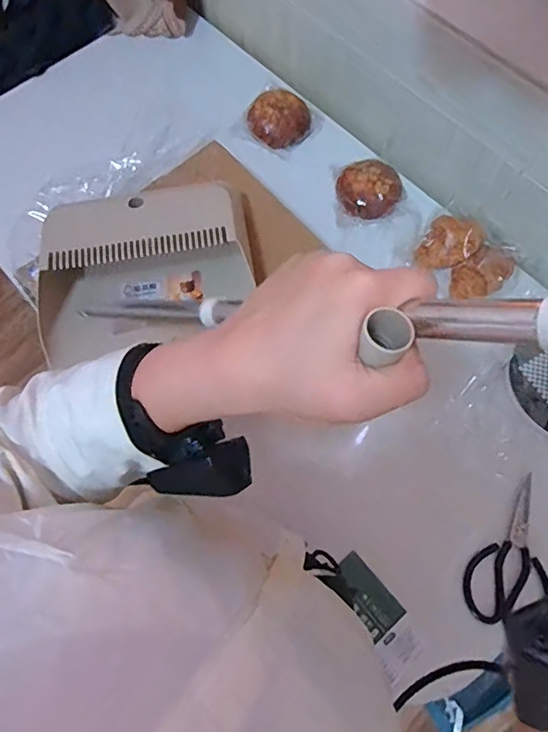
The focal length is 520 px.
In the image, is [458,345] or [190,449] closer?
[190,449]

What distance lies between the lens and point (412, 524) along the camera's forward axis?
0.719 meters

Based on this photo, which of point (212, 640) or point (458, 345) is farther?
point (458, 345)

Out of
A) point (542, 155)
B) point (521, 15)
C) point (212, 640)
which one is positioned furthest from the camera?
point (542, 155)

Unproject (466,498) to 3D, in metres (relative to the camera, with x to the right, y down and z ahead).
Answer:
(0.259, 0.178, 0.703)

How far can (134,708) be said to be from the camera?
21.3 centimetres

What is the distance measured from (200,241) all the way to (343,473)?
14.78 inches

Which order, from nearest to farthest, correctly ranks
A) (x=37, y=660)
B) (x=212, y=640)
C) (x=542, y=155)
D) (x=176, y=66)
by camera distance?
(x=37, y=660), (x=212, y=640), (x=542, y=155), (x=176, y=66)

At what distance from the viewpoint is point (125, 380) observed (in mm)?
291

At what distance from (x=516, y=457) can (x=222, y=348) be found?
0.559 m

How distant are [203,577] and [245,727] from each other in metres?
0.074

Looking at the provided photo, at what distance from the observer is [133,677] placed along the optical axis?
222mm

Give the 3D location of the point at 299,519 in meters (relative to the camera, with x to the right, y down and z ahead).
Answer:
(0.037, 0.219, 0.749)

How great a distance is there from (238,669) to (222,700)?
1.7 cm

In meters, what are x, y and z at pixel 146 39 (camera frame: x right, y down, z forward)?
(-0.246, -0.630, 1.012)

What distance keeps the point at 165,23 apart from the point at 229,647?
3.669 feet

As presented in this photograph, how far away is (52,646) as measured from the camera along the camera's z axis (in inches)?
8.52

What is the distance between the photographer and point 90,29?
1020 mm

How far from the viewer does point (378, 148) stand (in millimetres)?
898

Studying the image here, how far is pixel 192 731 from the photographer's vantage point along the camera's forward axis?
0.217 meters

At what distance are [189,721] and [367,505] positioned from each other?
1.794ft

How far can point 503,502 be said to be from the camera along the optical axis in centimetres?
68.4

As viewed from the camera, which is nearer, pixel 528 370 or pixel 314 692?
pixel 314 692
